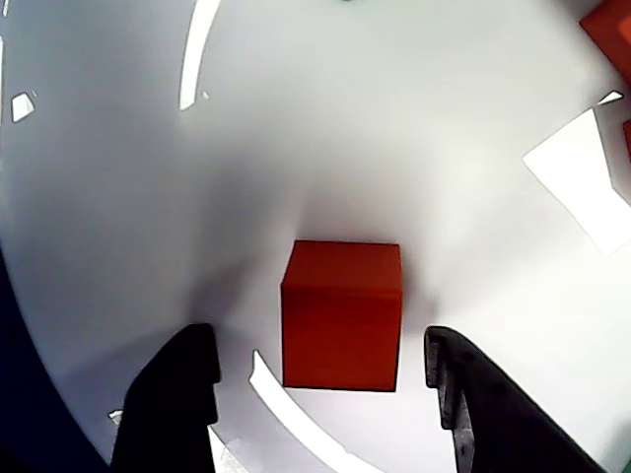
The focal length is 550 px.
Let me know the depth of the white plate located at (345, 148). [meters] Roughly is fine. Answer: Roughly 0.10 m from the viewpoint.
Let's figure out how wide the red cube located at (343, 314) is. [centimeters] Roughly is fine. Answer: My estimate is 2 cm.
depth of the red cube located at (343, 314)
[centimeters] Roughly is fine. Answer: The depth is 9 cm.
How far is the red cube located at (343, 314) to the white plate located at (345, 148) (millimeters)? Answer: Somewhere around 30 mm.
